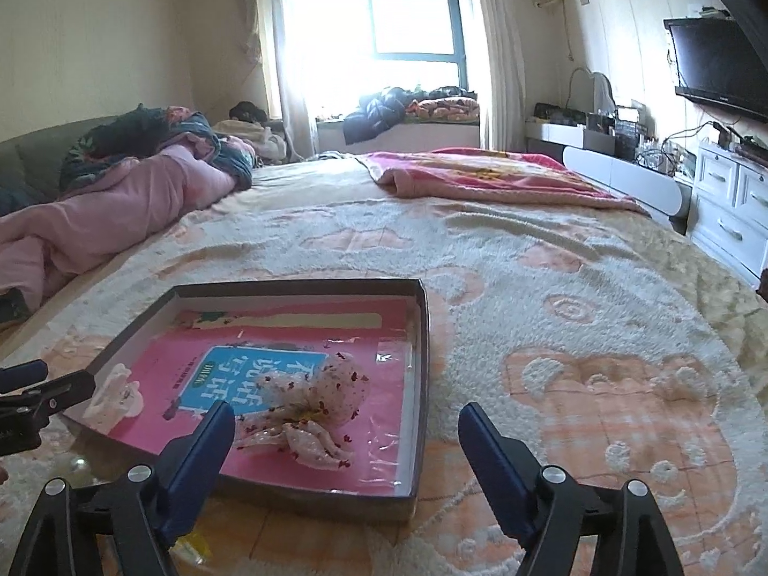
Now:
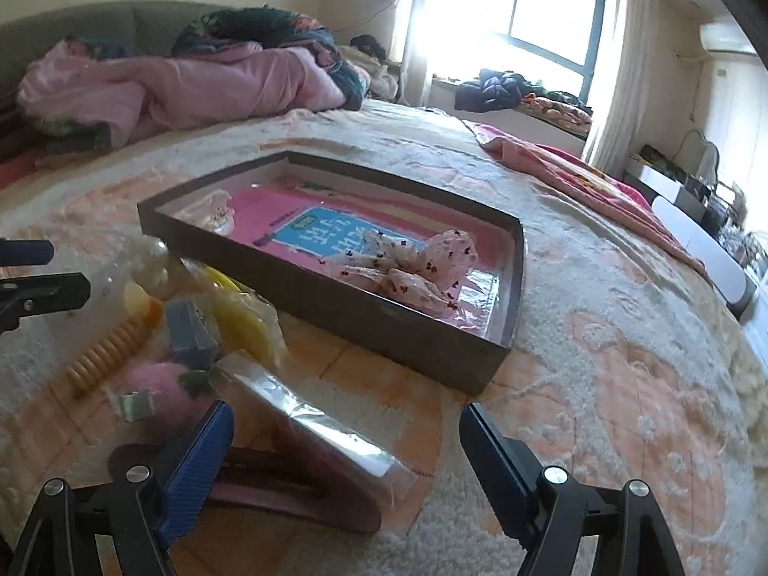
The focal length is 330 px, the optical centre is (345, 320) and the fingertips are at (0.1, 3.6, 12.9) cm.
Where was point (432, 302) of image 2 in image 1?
[327, 463]
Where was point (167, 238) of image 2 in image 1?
[85, 446]
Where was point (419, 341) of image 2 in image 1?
[326, 508]
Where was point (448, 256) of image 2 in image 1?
[336, 389]
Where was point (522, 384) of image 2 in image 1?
[458, 486]
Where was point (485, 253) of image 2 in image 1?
[393, 333]
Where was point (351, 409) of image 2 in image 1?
out of view
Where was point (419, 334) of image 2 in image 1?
[318, 506]
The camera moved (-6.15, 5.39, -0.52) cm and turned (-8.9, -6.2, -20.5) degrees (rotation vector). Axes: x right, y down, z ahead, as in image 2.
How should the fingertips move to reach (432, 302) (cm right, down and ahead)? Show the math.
Same point in image 1: (327, 463)
Lens distortion: small
Without the rotation = (327, 463) rotated by (8.9, 6.2, 20.5) degrees = (325, 398)
Parallax in x = 325 - 432 = -107 px
Pixels from centre = 325 - 345 = -20 px
Depth = (focal length × move right - pixels from centre × move ahead) / parallax = (330 × (-6.15) - (-20) × (-0.52)) / (-107) = (-2029.5 - 10.4) / (-107) = -2039.9 / (-107) = 19.1 cm
Right of the camera ≈ 5.2 cm
Down from the camera ≈ -1.1 cm
Offset = (right, down, depth) - fingertips = (5.2, -1.1, 19.1) - (0.1, 3.6, 12.9) = (5.1, -4.7, 6.2) cm
Between the fingers? no
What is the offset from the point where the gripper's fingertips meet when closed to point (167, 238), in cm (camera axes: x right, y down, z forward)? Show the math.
Same point in image 1: (85, 446)
Lens distortion: too large to triangulate
Depth ≈ 23.1 cm
Right of the camera ≈ -14.3 cm
Down from the camera ≈ -6.5 cm
Offset = (right, down, depth) - fingertips = (-14.3, -6.5, 23.1) - (0.1, 3.6, 12.9) = (-14.4, -10.1, 10.2) cm
Between the fingers? no
